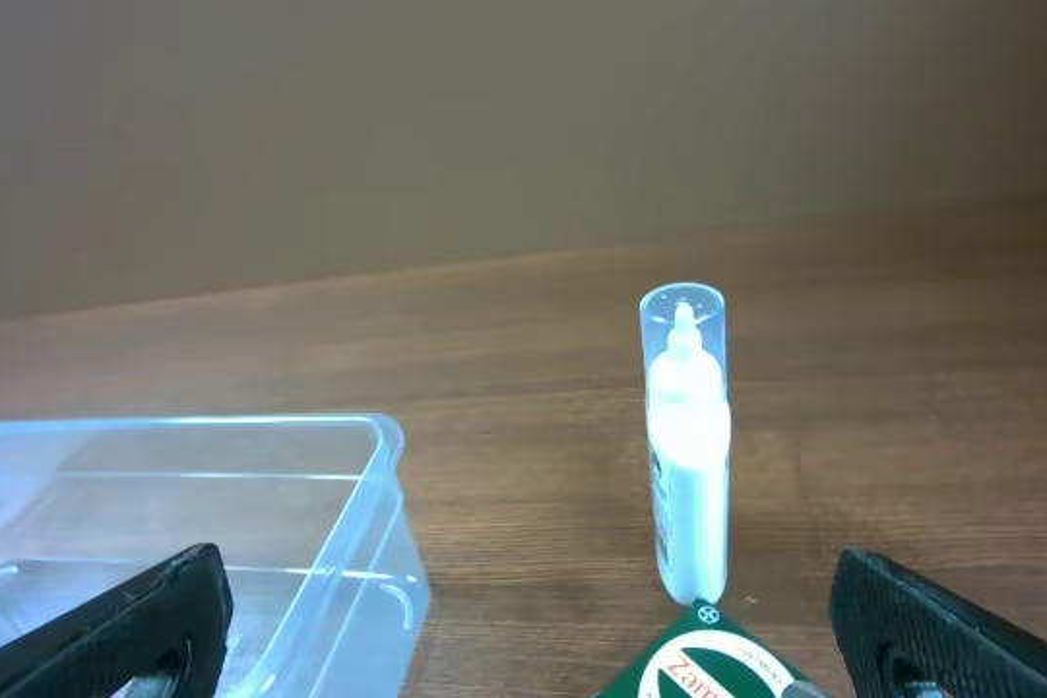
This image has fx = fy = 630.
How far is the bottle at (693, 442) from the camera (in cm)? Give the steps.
Physical size ≈ 2.8 cm
Endpoints: (650, 445), (730, 441)
Apparent size = sqrt((730 - 650)^2 + (445 - 441)^2) = 80 px
Depth = focal length * physical size / apparent size = 630 * 2.8 / 80 = 22.1 cm
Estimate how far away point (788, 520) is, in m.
0.30
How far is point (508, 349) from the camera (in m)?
0.48
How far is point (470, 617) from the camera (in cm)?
28.9
